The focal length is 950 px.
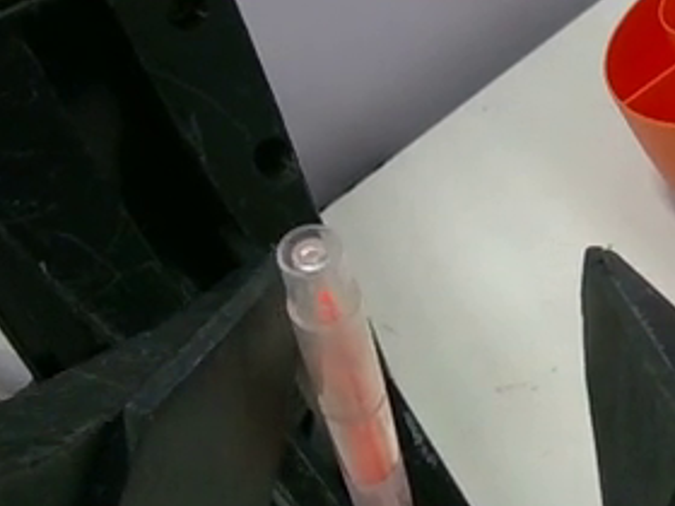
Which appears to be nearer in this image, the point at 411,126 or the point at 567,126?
the point at 567,126

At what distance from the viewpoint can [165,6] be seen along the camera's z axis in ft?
0.580

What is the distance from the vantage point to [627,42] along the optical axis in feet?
1.781

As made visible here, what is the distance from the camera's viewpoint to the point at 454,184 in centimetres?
70.4

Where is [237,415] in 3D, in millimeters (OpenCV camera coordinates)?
(-11, 19, 118)

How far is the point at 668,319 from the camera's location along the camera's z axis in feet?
0.352

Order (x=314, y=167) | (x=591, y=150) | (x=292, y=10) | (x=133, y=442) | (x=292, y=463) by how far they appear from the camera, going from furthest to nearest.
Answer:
(x=314, y=167), (x=292, y=10), (x=591, y=150), (x=292, y=463), (x=133, y=442)

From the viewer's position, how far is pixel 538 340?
0.572 metres

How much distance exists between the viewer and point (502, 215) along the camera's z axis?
654 mm

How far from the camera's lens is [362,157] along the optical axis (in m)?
0.817

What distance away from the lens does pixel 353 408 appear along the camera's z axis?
0.472ft

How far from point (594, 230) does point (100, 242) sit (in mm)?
469

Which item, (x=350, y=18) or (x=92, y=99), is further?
(x=350, y=18)

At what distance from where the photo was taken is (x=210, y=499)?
108 millimetres

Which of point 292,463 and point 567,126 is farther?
point 567,126

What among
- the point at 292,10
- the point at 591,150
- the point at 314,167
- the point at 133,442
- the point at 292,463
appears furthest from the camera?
the point at 314,167

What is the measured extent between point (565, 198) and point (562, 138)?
0.194ft

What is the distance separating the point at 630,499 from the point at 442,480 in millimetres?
73

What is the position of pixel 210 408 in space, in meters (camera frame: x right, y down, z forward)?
(-0.013, 0.016, 0.106)

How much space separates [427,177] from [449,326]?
0.151 metres

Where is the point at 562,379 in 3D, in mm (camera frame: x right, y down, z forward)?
(131, 73, 545)

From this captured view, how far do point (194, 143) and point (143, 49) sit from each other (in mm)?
19

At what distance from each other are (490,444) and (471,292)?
0.116 metres
